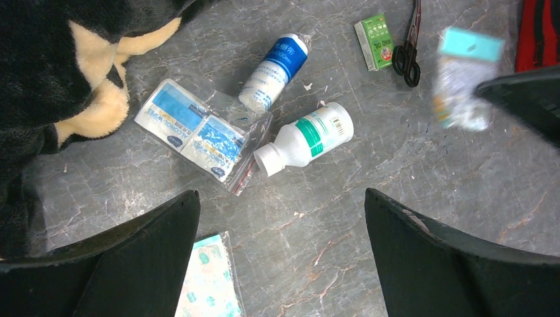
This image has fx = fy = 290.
1. From end to end, how long is the white green-labelled plastic bottle near 314,135? No need to be exact.
103 mm
2. Can you tell how far the white green-labelled plastic bottle near 314,135 is from the camera? No need to be exact.
276 mm
3. 27 mm: is the white green-labelled plastic bottle near 314,135 wider than that?
Yes
4. How much distance separates the camera from the scissors near 405,65? No need to be exact.
344 mm
